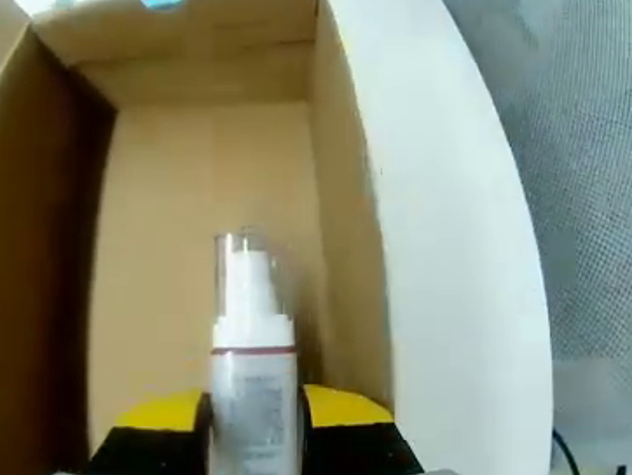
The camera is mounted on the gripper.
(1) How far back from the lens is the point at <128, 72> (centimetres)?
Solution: The depth is 17.7 cm.
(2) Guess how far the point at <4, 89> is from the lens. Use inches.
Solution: It's roughly 4.4 in from the lens.
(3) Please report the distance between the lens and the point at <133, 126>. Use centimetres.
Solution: Roughly 20.4 cm.
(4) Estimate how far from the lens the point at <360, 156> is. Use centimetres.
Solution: The camera is 12.0 cm from the point at <360, 156>.
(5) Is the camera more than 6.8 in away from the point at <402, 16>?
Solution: yep
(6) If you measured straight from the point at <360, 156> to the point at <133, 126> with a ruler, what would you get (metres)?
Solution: Straight line: 0.159 m.
